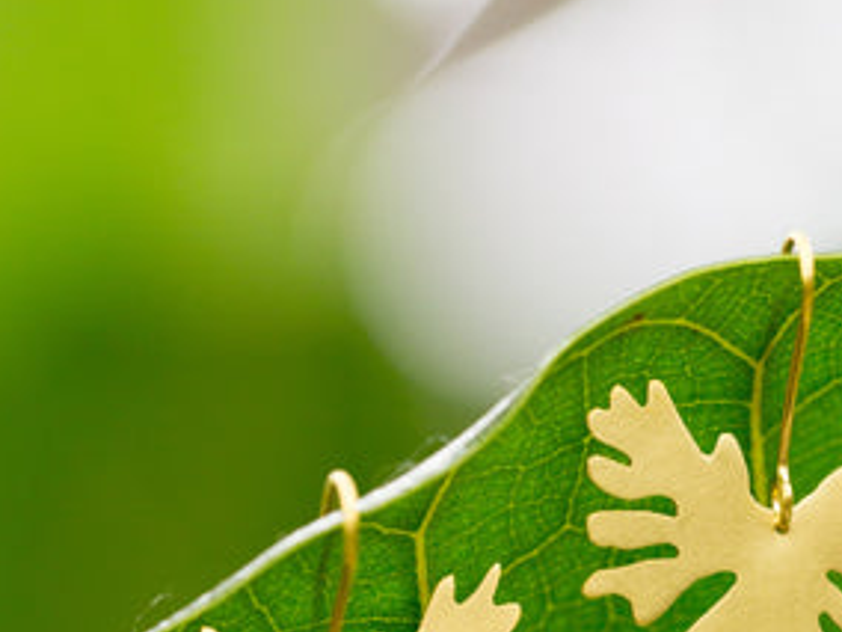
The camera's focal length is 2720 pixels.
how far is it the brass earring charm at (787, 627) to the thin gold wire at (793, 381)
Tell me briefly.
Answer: About 1.7 centimeters.
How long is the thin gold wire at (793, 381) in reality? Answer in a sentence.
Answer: It comes to about 2.0 centimeters.
